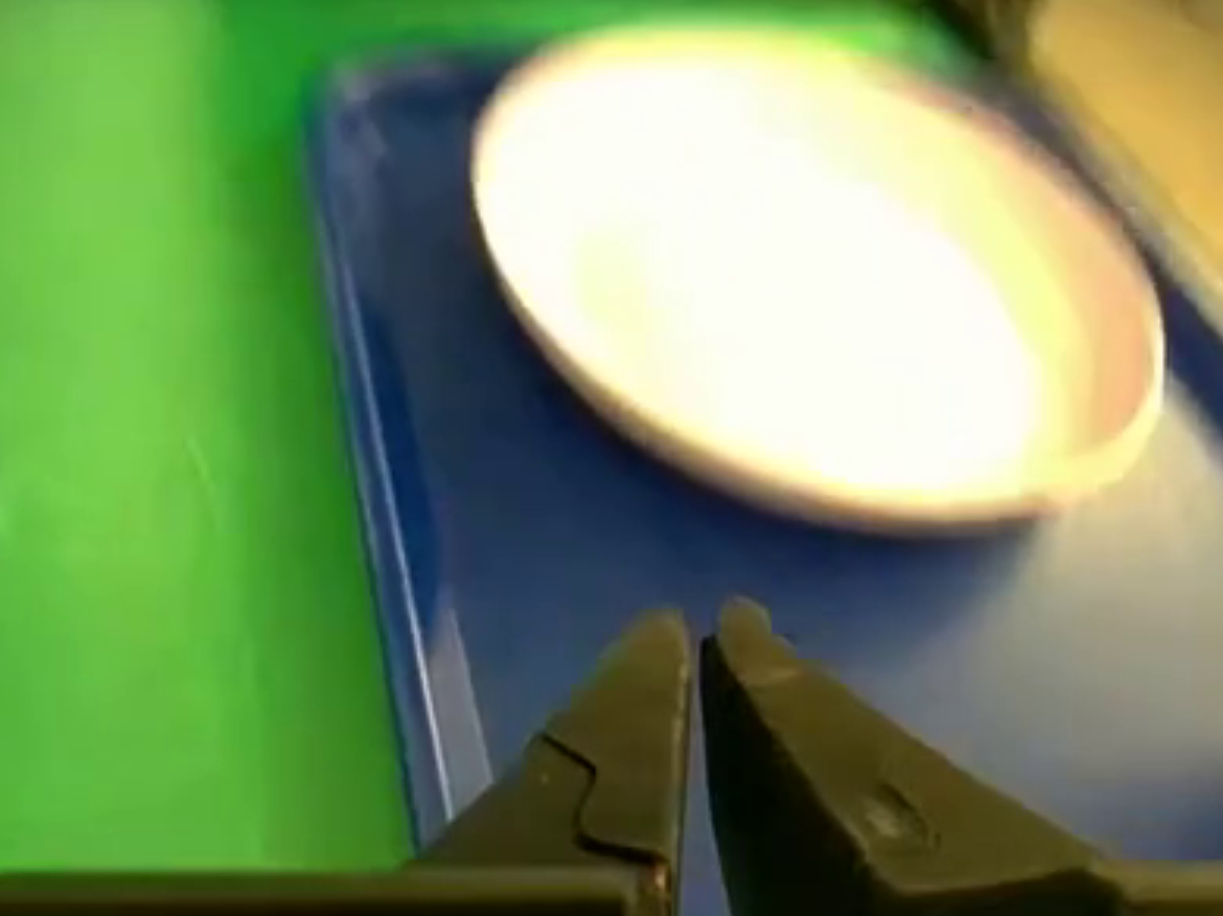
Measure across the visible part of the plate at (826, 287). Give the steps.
Actual span ≈ 23.3 cm
Opposite edges: (473, 158), (1158, 403)
Span in pixels = sqrt((1158 - 473)^2 + (403 - 158)^2) = 727 px
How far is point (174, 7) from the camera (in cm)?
39.7
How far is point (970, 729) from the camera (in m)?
0.28
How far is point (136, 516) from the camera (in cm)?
26.5
